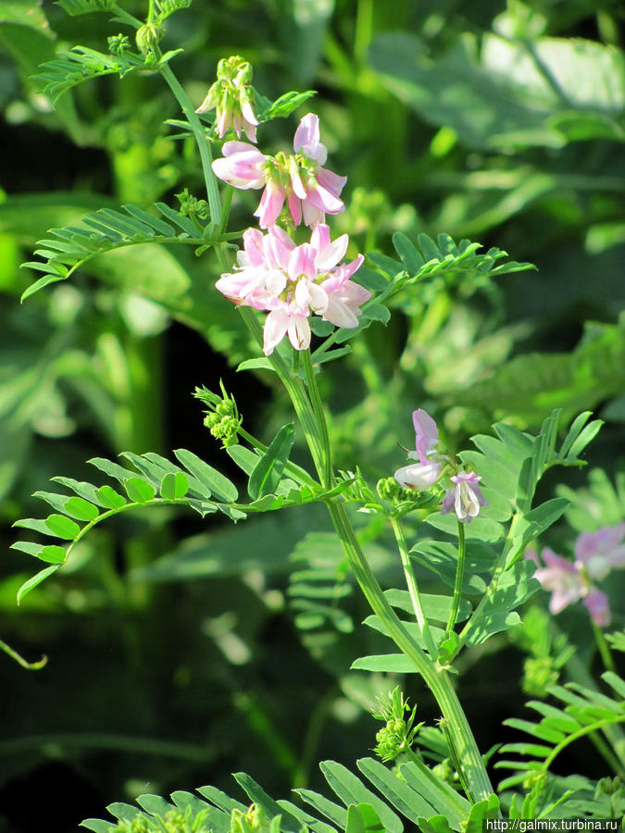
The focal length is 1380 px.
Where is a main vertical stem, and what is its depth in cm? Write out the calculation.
Location: (418, 660)
Opposite edges: (329, 502), (490, 793)
Apparent span = √((490 - 329)² + (793 - 502)²) = 333 px
Actual span ≈ 6.9 cm
Distance from the camera = focal length × actual span / apparent span = 1380 × 6.9 / 333 = 28.6 cm
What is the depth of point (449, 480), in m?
0.29
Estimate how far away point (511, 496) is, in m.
0.32
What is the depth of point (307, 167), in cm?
28.0
